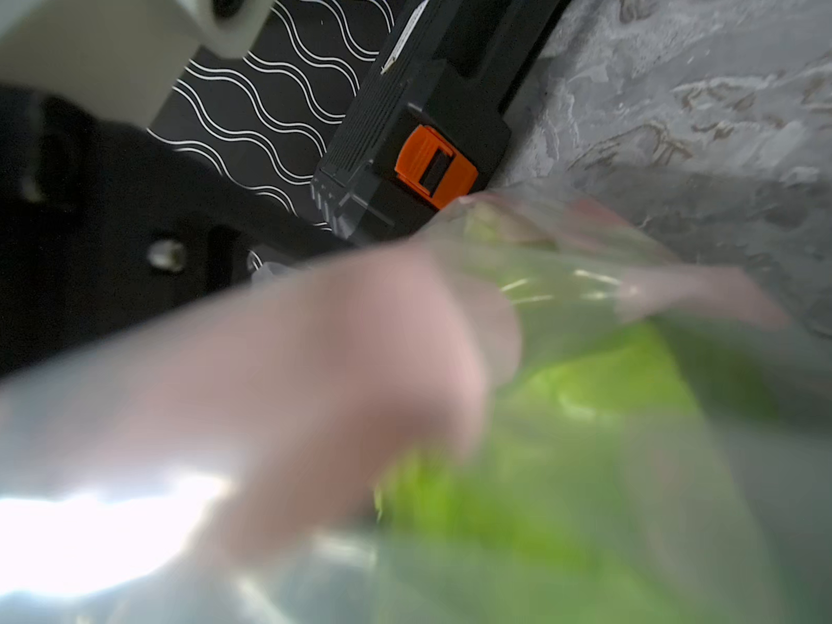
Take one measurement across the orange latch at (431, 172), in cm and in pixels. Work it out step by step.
Actual size ≈ 3.6 cm
Endpoints: (415, 191), (453, 147)
Size in pixels = √((453 − 415)² + (191 − 147)²) = 58 px
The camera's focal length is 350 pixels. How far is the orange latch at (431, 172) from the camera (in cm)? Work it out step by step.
Distance from the camera = focal length × actual size / size in pixels = 350 × 3.6 / 58 = 21.7 cm
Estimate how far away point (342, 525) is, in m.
0.068
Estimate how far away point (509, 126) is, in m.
0.263
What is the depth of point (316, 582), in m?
0.064
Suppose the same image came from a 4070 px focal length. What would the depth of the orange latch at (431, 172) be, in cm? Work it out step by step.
Distance from the camera = focal length × actual size / size in pixels = 4070 × 3.6 / 58 = 252.6 cm
